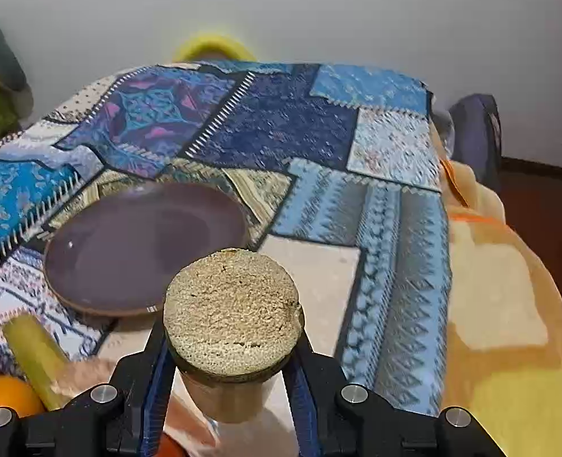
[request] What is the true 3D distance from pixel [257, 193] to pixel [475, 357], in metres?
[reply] 0.281 m.
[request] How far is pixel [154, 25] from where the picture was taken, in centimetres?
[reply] 114.0 cm.
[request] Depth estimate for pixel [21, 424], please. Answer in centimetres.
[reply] 5.3 cm.
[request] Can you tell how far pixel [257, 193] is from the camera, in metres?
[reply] 0.396 m.
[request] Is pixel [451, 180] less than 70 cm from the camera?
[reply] Yes.
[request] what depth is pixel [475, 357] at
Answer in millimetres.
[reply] 237 mm.
